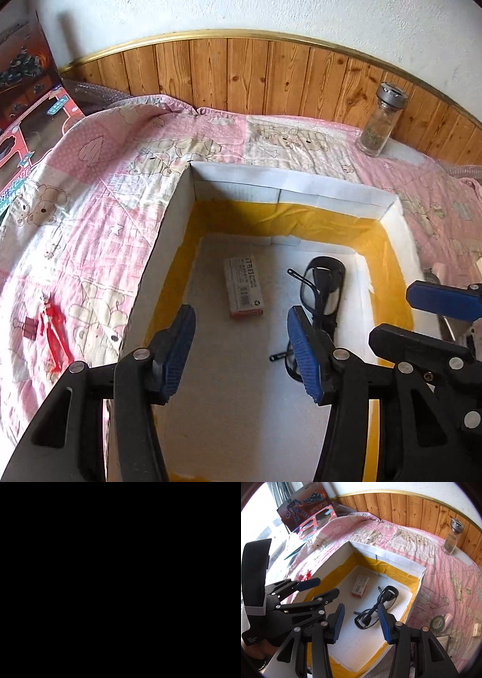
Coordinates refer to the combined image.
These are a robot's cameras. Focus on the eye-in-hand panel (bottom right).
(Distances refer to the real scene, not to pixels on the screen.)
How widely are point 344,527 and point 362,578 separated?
391 mm

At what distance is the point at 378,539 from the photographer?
0.416 m

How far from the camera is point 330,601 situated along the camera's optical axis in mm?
141

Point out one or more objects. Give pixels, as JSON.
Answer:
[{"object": "glasses", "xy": [376, 607]}]

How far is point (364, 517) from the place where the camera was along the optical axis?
0.518 m

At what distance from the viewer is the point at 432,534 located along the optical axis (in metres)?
0.342

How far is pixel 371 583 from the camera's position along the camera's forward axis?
0.304 metres

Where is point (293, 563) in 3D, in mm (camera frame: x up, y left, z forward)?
(121, 429, 473)

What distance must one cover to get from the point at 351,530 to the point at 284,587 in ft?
1.719

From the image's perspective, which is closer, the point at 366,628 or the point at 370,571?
the point at 366,628

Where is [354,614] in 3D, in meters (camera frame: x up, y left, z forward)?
(-0.096, 0.018, 0.266)

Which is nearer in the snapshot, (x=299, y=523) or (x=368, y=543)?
(x=368, y=543)

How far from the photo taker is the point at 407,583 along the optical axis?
0.779 feet

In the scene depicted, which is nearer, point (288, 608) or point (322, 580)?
point (288, 608)

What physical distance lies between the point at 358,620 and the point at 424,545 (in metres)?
0.429

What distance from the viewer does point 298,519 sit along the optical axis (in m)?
0.532

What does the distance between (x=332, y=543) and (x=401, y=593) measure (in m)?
0.451

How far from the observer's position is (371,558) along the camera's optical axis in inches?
10.35
